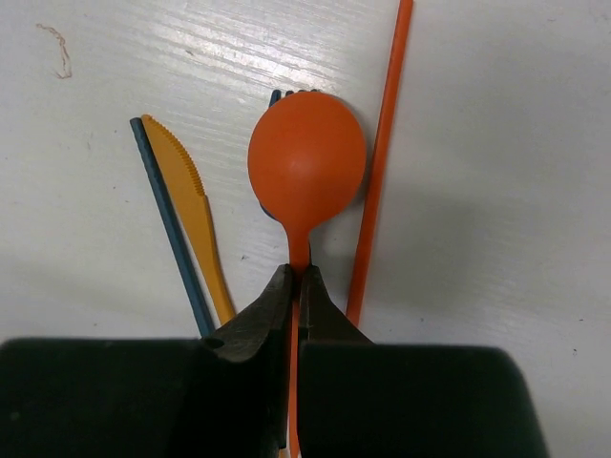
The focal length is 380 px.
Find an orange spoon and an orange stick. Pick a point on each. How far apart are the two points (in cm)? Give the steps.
Orange spoon: at (306, 150), depth ≈ 12.2 cm
Orange stick: at (404, 16), depth ≈ 11.8 cm
Difference across the image ≈ 5.2 cm
Depth difference = 12.2 - 11.8 = 0.4 cm
Total distance = √(difference across the image² + depth difference²) = √(5.2² + 0.4²) = 5.2 cm
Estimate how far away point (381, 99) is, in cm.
12.9
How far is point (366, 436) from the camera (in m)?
0.029
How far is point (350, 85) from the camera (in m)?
0.129
